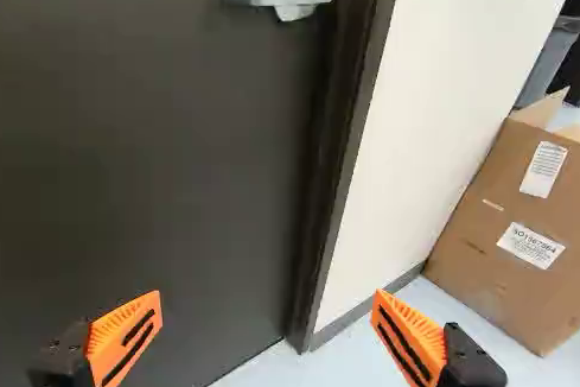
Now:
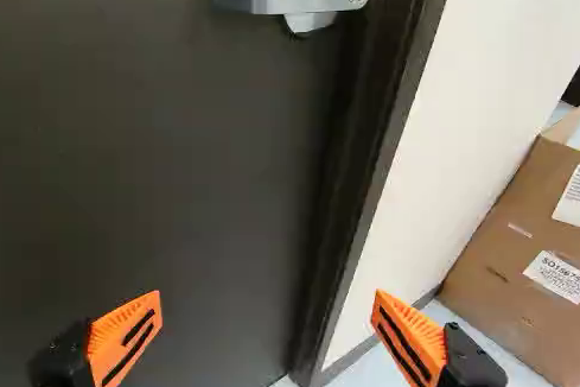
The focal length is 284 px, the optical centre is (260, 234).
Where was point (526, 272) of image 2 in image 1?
[499, 243]
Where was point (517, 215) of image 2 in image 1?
[490, 191]
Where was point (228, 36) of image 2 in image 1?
[232, 23]
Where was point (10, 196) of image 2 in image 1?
[71, 140]
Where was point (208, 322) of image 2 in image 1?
[214, 273]
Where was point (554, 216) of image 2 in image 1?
[521, 189]
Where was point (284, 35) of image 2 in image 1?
[275, 23]
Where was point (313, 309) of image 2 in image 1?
[305, 269]
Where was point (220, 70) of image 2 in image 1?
[226, 49]
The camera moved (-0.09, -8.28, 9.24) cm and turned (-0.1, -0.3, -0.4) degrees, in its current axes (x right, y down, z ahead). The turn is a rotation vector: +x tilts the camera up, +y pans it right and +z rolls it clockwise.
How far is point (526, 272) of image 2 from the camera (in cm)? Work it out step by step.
In image 1: (499, 243)
Lens distortion: small
With the camera's turn undone = (499, 243) rotated by (0.1, 0.3, 0.4) degrees = (501, 244)
Parallax in y = 244 − 272 = -28 px
Pixels from centre = 244 − 234 = 10 px
Depth = (focal length × move down − pixels from centre × move ahead) / parallax = (284 × (-8.28) − 10 × 9.24) / (-28) = (-2351.52 − 92.4) / (-28) = -2443.92 / (-28) = 87.3 cm
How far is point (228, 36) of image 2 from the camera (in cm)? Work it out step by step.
In image 1: (232, 23)
Lens distortion: small
With the camera's turn undone = (232, 23) rotated by (0.1, 0.3, 0.4) degrees = (235, 22)
Parallax in y = 22 − 36 = -14 px
Pixels from centre = 22 − 234 = -212 px
Depth = (focal length × move down − pixels from centre × move ahead) / parallax = (284 × (-8.28) − (-212) × 9.24) / (-14) = (-2351.52 − (-1958.88)) / (-14) = -392.64 / (-14) = 28.0 cm
